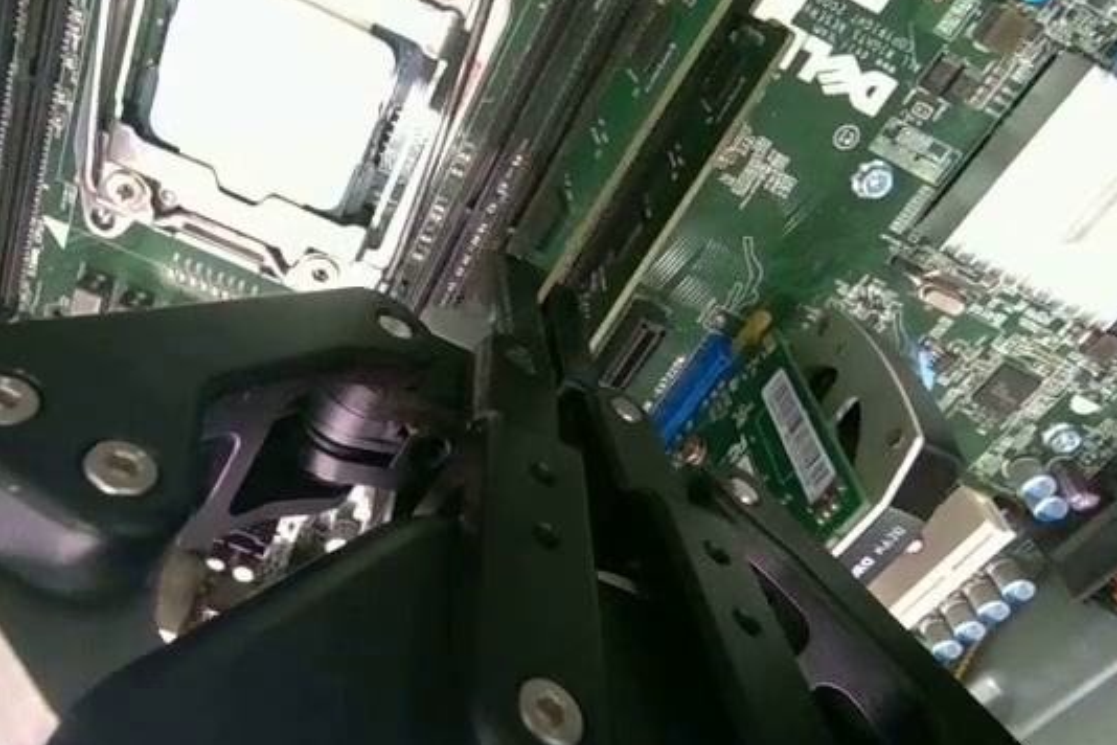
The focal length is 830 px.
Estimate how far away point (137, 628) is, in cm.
7.1
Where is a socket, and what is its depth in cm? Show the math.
Pixel: (266, 70)
Opposite edges: (94, 37), (476, 102)
Apparent span = √((476 − 94)² + (102 − 37)²) = 387 px
Real span ≈ 7.8 cm
Distance from the camera = focal length × real span / apparent span = 830 × 7.8 / 387 = 16.7 cm
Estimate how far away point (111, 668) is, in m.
0.07
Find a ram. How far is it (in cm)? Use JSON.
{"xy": [632, 137], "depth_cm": 15.4}
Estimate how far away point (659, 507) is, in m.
0.10
